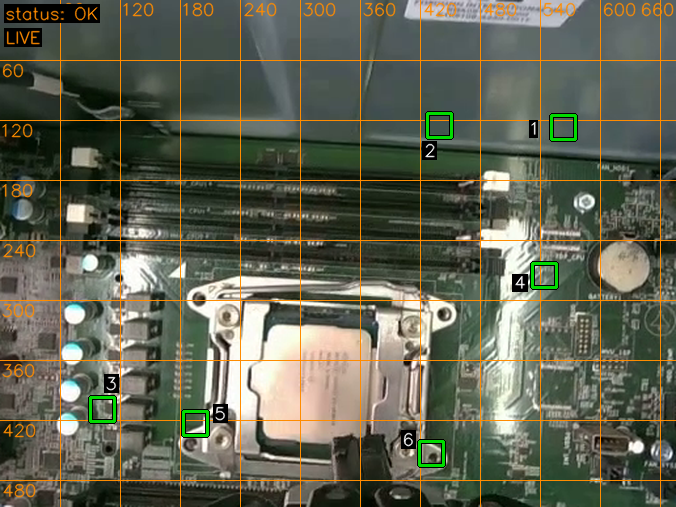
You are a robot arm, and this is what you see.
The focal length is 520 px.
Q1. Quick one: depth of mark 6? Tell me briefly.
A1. 7.9 inches.

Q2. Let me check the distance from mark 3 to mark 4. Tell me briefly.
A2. Straight line: 7.0 inches.

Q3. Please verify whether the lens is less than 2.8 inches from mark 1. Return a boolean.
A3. false

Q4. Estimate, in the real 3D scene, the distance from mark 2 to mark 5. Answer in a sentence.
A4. It's about 5.6 inches.

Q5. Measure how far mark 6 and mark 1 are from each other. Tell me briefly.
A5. Approximately 5.0 inches.

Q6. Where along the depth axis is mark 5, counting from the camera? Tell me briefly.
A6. Approximately 7.8 inches.

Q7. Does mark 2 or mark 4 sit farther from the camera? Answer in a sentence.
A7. That would be mark 4.

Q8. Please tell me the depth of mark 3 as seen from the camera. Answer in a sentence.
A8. The camera is 7.8 inches from mark 3.

